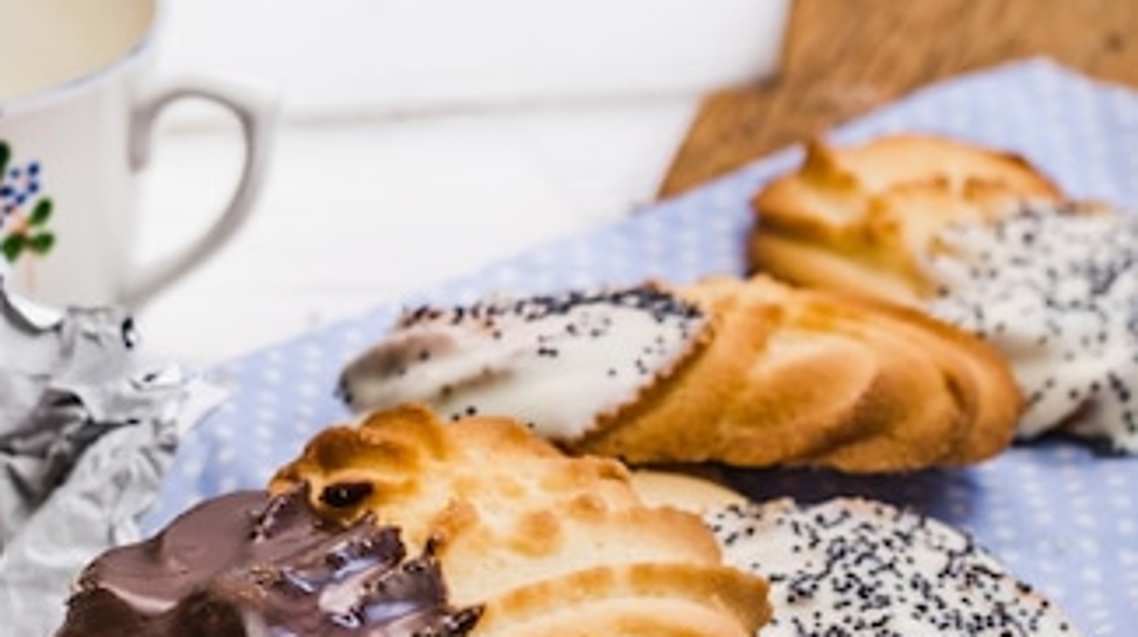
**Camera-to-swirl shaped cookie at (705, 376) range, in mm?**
634 millimetres

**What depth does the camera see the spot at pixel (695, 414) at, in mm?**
634 millimetres

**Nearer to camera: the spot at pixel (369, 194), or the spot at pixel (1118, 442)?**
the spot at pixel (1118, 442)

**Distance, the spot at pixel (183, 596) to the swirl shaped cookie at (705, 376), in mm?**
102 millimetres

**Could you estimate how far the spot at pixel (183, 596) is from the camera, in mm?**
568 millimetres

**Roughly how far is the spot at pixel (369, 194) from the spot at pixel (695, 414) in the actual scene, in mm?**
147 millimetres

